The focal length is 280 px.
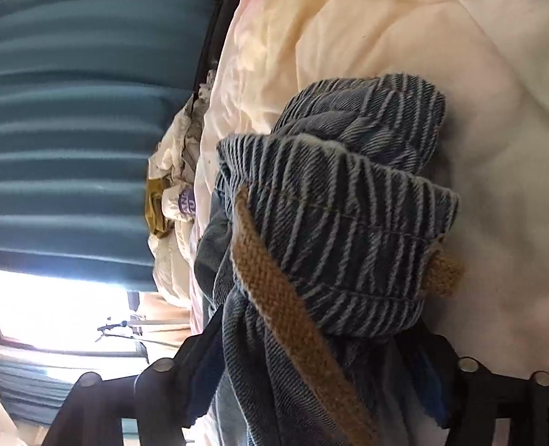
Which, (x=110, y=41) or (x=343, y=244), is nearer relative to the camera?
(x=343, y=244)

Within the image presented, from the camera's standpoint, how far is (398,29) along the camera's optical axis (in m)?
0.114

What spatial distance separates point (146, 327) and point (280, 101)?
1.380 m

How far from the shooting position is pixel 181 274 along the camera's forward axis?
1.097 metres

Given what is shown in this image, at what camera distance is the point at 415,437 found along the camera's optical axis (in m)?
0.090

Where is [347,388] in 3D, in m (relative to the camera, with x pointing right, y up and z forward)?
(0.019, -0.045, 0.066)

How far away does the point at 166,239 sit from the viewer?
1.215 meters

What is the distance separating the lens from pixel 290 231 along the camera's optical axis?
76 millimetres

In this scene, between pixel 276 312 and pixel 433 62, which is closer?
pixel 276 312

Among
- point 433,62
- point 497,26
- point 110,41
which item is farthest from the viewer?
point 110,41

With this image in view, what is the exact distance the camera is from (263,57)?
0.252 metres

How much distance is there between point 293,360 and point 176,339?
162.5cm

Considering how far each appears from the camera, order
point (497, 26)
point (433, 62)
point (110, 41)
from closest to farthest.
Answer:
point (497, 26) → point (433, 62) → point (110, 41)

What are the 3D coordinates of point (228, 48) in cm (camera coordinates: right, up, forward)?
(-7.8, 26.6, 36.9)

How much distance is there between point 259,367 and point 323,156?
0.210 ft

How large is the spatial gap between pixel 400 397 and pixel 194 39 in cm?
167.1

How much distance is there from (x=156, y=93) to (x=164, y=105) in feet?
0.278

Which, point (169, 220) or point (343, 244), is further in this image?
point (169, 220)

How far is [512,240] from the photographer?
0.235ft

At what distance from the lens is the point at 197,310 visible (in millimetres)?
508

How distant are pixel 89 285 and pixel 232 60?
5.059 ft

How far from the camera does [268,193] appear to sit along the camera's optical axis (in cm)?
7.8

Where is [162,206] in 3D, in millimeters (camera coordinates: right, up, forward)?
(-418, 62, 995)
